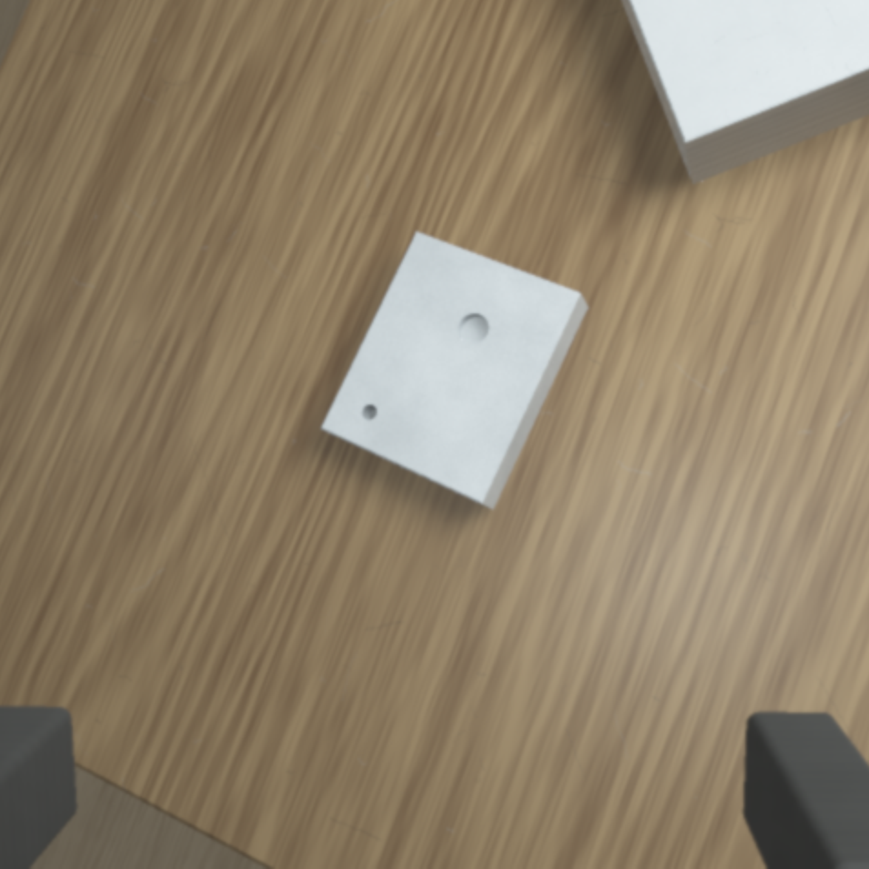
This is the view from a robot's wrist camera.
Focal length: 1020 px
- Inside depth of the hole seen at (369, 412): 6 millimeters
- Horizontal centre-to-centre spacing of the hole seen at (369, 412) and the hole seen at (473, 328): 43 millimeters
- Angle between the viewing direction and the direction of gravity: 22°
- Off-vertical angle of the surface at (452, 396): 90°
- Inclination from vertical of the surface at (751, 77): 90°
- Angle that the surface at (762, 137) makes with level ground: 90°
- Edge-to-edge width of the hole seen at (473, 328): 10 millimeters
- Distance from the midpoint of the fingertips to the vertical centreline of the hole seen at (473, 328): 125 millimeters
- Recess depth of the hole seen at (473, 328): 4 millimeters
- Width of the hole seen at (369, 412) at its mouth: 5 millimeters
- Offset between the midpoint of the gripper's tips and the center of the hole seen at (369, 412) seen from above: 125 millimeters
